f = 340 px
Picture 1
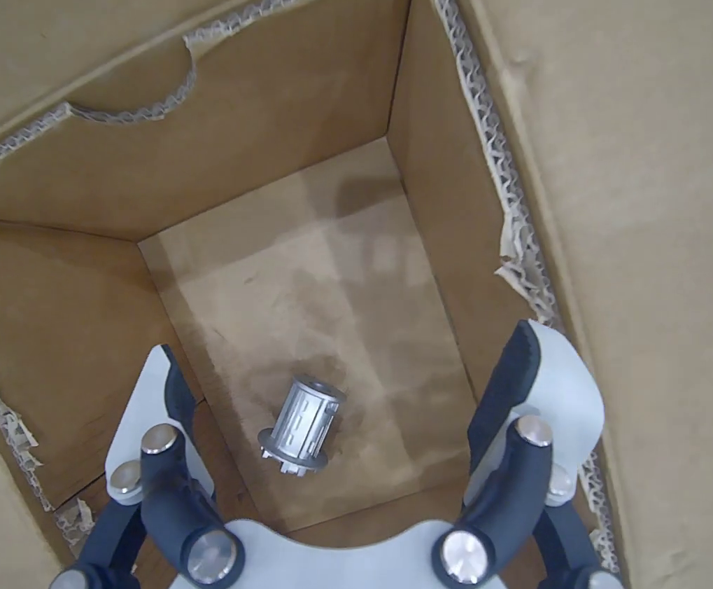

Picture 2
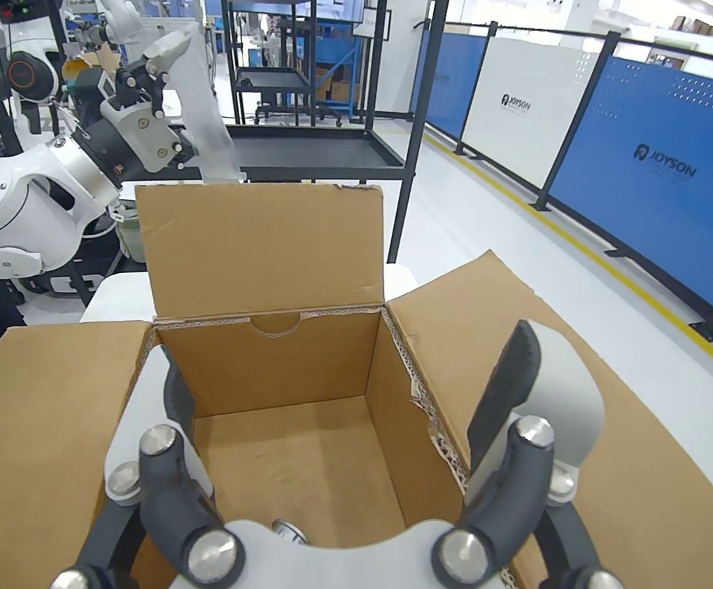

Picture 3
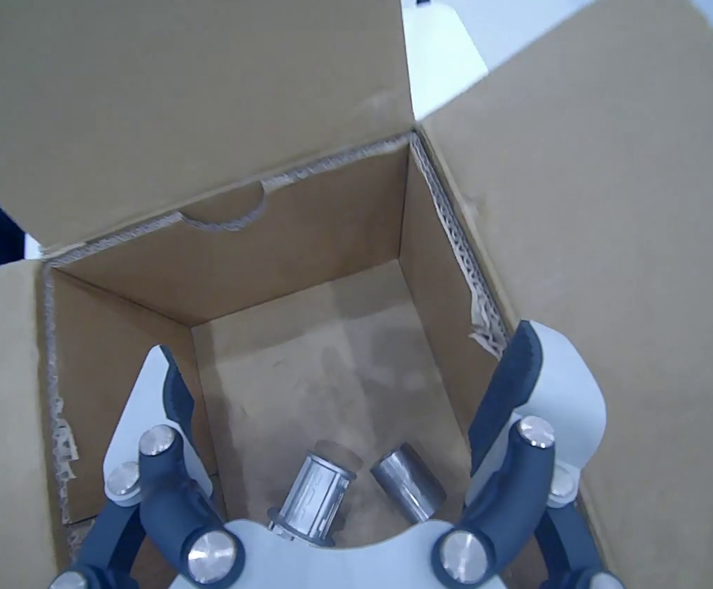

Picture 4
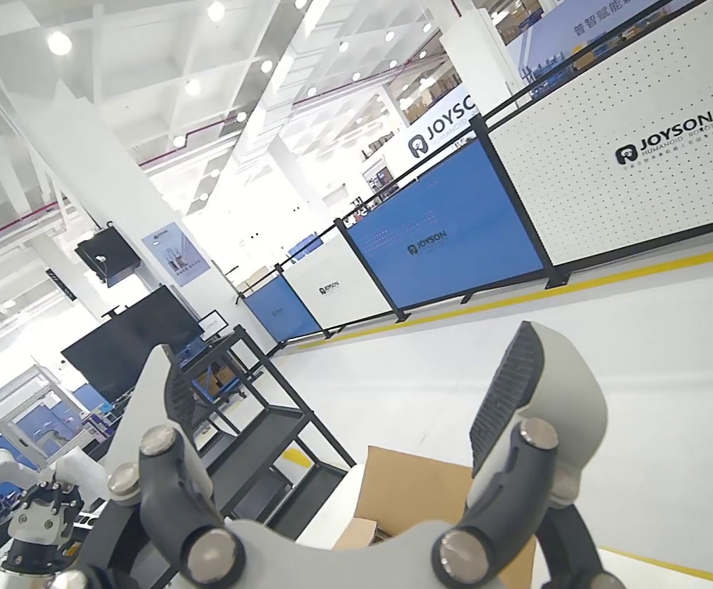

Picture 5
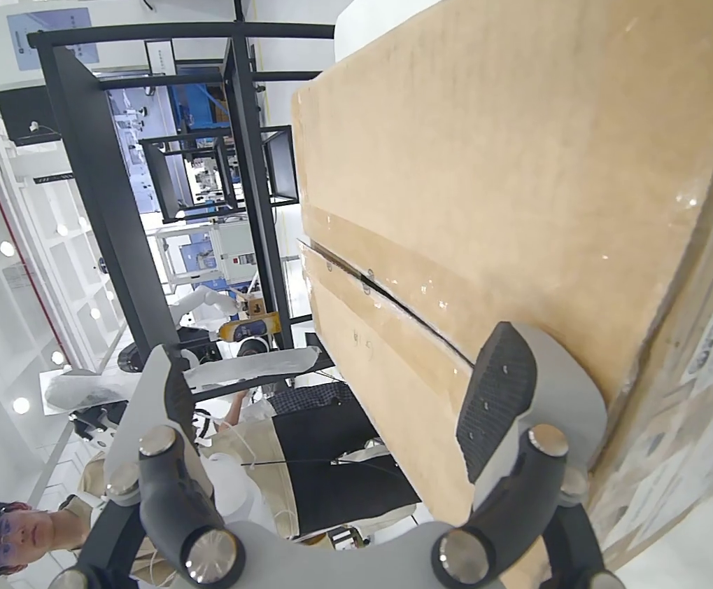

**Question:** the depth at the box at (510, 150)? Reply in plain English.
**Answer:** The box at (510, 150) sits 10.4 centimetres from the camera.

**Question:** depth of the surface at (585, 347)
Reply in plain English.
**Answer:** The distance between the lens and the surface at (585, 347) is 8.7 centimetres.

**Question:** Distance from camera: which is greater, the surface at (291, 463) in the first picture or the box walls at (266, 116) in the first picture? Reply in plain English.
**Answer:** Comparing the surface at (291, 463) in the first picture with the box walls at (266, 116) in the first picture, the object at greater depth is the surface at (291, 463) in the first picture.

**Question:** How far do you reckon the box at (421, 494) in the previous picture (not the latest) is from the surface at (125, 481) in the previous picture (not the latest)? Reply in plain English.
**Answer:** Measured in 3D, the distance from the box at (421, 494) in the previous picture (not the latest) to the surface at (125, 481) in the previous picture (not the latest) is 47.6 centimetres.

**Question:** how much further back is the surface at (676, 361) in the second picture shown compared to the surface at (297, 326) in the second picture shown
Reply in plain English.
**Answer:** The surface at (676, 361) in the second picture shown is farther from the camera than the surface at (297, 326) in the second picture shown by 110.7 centimetres.

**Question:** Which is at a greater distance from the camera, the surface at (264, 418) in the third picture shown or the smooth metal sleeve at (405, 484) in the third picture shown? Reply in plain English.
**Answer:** Looking at the surface at (264, 418) in the third picture shown and the smooth metal sleeve at (405, 484) in the third picture shown, the one further back is the surface at (264, 418) in the third picture shown.

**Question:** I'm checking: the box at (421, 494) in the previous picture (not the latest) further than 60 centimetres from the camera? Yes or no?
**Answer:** no

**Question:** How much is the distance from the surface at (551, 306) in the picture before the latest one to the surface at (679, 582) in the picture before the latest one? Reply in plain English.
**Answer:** Taking depth into account, the surface at (551, 306) in the picture before the latest one and the surface at (679, 582) in the picture before the latest one are 190.6 centimetres apart.

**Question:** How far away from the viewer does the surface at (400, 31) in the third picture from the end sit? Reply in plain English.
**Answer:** By my estimate, the surface at (400, 31) in the third picture from the end is 15.5 centimetres from the camera.

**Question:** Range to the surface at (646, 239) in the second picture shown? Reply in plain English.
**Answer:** The camera is separated from the surface at (646, 239) in the second picture shown by 196.4 centimetres.

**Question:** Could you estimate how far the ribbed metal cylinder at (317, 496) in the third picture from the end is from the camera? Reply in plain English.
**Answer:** The scene depth at the ribbed metal cylinder at (317, 496) in the third picture from the end is 22.9 centimetres.

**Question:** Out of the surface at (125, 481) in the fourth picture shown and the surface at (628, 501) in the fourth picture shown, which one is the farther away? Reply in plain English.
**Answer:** Checking the surface at (125, 481) in the fourth picture shown against the surface at (628, 501) in the fourth picture shown, the farther from the camera turns out to be the surface at (628, 501) in the fourth picture shown.

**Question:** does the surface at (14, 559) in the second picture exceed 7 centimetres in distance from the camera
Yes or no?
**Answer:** yes

